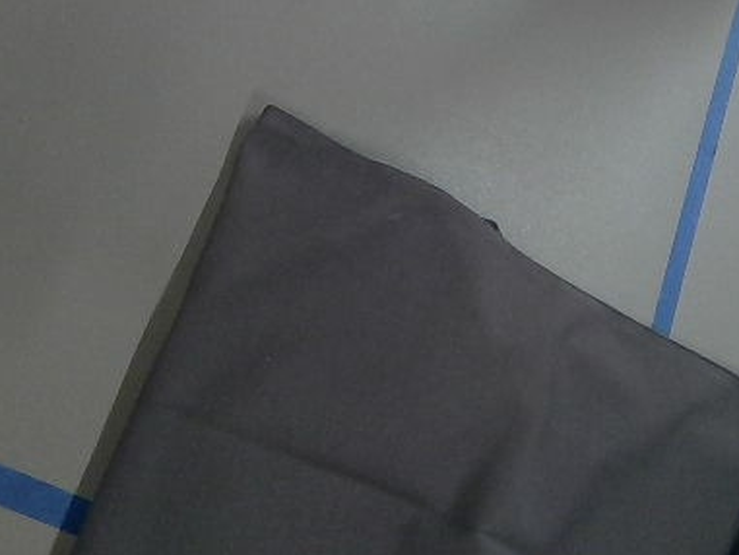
Q1. What's the depth of pixel (381, 233) in this frame in cm? No need to be exact.
A1. 32

Q2. What depth does the camera see pixel (352, 169) at in cm? No need to be exact.
A2. 32

Q3. Find the distance between pixel (660, 519) and the camera. (Unit: cm) No need to be exact.
A3. 36

Q4. Find the distance between pixel (134, 251) and pixel (352, 169). (Unit: cm) No need to be exact.
A4. 8

Q5. Distance between pixel (660, 519) and pixel (489, 511) please
(Unit: cm) No need to be exact.
A5. 8

Q6. In the actual world, pixel (2, 57) is how far from pixel (381, 233) in cm? No need to be exact.
A6. 14

Q7. What is the distance between the camera and pixel (179, 534) in cm? No need to be exact.
A7. 28

Q8. what depth is pixel (489, 511) at
(Unit: cm) No need to be exact.
A8. 33

